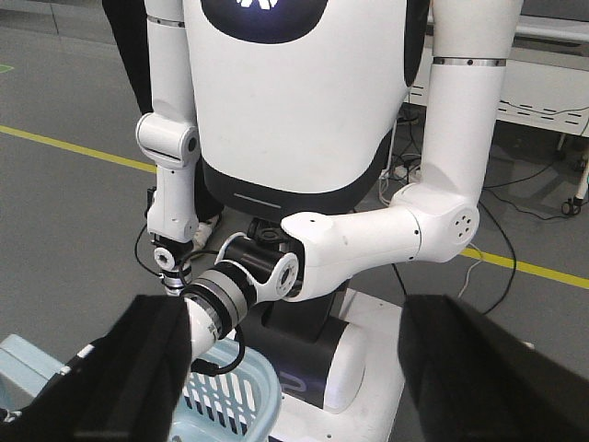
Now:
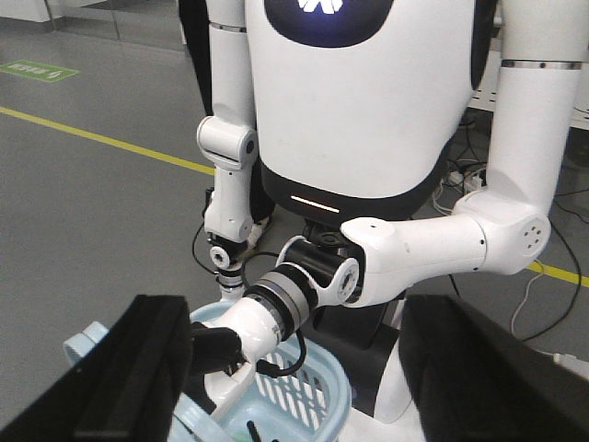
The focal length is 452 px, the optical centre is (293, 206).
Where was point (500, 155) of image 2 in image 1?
[433, 149]
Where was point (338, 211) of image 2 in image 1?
[280, 207]
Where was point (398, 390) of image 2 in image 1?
[345, 381]
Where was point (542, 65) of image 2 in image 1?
[469, 62]
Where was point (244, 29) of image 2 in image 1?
[182, 24]
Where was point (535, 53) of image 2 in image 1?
[463, 51]
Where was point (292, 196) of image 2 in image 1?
[234, 193]
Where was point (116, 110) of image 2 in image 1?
[53, 108]
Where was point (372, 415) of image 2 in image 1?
[321, 407]
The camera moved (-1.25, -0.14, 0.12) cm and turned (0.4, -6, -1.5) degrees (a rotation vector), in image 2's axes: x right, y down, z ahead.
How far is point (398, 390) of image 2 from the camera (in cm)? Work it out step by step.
Match in image 1: (345, 381)
Lens distortion: small
Corrected for the turn = (345, 381) rotated by (-0.4, 6, 1.5) degrees = (389, 390)
Shift in x = 389 − 398 = -9 px, too small to triangulate
Depth ≈ 87.0 cm
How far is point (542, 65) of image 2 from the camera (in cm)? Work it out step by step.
Match in image 1: (469, 62)
Lens distortion: small
Corrected for the turn = (469, 62) rotated by (-0.4, 6, 1.5) degrees = (530, 64)
Shift in x = 530 − 542 = -12 px
Pixels from centre = 530 − 293 = 237 px
Depth = (focal length × move right − pixels from centre × move ahead) / shift = (452 × (-1.25) − 237 × 0.12) / (-12) = (-565 − 28.44) / (-12) = -593.44 / (-12) = 49.5 cm
